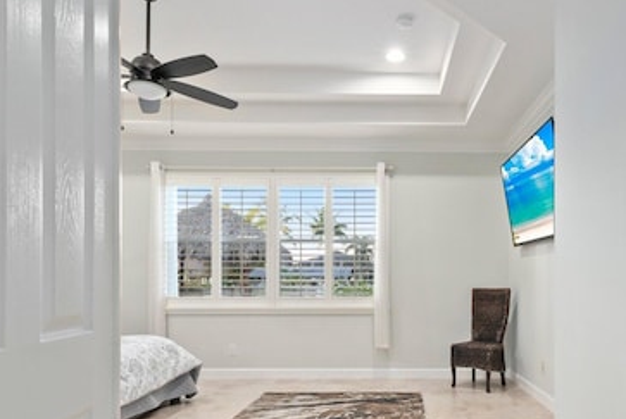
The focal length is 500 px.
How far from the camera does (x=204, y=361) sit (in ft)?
18.3

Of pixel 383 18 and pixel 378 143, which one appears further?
pixel 378 143

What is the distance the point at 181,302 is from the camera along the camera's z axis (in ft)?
18.8

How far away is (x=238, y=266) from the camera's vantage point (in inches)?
227

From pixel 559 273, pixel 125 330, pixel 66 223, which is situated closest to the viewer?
pixel 66 223

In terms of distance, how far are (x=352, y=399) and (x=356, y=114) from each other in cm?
274

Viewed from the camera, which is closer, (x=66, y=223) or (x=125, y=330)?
(x=66, y=223)

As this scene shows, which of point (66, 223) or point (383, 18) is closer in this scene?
point (66, 223)

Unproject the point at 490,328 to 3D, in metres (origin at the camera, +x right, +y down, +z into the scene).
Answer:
(1.84, 1.23, 4.81)

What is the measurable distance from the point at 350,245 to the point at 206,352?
198 cm

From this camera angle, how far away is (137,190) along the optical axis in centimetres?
596

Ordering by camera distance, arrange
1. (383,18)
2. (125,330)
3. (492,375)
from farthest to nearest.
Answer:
1. (125,330)
2. (492,375)
3. (383,18)

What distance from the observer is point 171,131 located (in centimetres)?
536

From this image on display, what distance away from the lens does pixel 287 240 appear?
225 inches

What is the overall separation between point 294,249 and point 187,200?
1.30 metres

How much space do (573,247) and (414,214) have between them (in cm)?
343

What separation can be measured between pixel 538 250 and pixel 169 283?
13.0ft

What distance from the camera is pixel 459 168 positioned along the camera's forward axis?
214 inches

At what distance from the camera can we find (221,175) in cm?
589

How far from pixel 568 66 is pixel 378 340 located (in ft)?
12.2

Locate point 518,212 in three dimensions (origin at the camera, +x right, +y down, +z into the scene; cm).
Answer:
(188, 3, 433)

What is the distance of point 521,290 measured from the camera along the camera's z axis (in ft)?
15.1

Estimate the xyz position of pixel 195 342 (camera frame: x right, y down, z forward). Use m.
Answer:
(-1.25, 1.48, 5.63)
